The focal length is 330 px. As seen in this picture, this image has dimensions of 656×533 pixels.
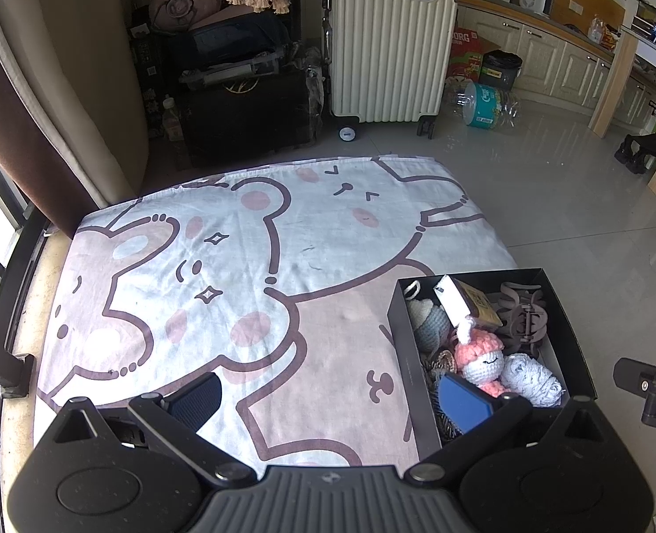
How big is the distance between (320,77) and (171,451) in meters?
0.935

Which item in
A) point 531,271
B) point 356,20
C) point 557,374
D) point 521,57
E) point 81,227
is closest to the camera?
point 557,374

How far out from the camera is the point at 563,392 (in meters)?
0.271

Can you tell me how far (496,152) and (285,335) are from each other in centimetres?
99.9

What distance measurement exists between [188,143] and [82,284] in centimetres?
51.3

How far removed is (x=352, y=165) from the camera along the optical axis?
22.16 inches

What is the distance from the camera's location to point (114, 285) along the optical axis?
0.415 meters

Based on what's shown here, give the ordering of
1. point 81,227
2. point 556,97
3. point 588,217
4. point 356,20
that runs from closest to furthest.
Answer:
point 81,227, point 356,20, point 588,217, point 556,97

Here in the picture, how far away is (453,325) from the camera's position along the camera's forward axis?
0.320 metres

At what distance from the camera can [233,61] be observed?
2.444ft

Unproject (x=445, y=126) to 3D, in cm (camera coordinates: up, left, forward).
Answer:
(51.7, -42.0, 106.9)

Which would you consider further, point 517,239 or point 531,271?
point 517,239

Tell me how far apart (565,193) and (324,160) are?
855mm

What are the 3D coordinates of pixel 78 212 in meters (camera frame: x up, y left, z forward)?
(0.117, 0.478, 0.496)

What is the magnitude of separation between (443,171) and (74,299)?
2.209 feet

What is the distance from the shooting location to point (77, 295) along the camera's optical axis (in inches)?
15.95

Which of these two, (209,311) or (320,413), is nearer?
(320,413)

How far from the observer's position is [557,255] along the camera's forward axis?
0.694 meters

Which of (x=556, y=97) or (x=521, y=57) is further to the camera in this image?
(x=556, y=97)

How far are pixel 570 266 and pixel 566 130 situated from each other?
1.063m

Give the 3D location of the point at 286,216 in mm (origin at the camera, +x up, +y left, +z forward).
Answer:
(76, 62, 491)

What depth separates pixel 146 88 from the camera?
0.881 metres

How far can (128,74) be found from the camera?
0.653 metres
